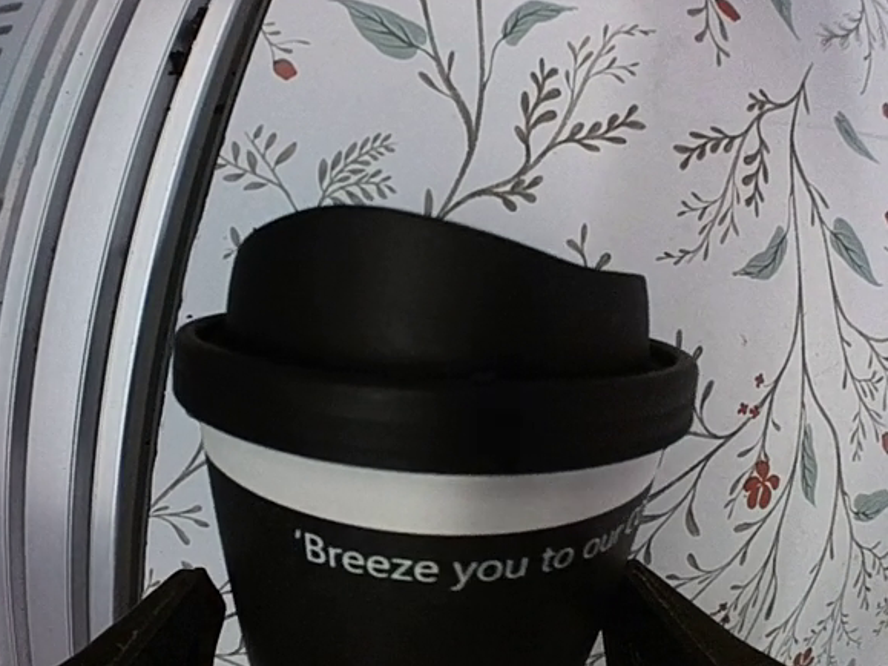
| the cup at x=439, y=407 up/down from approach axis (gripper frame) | Up by 5.7cm. |
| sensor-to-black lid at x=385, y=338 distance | 6.1cm. |
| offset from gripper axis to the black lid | Left by 0.3cm / up by 6.0cm. |
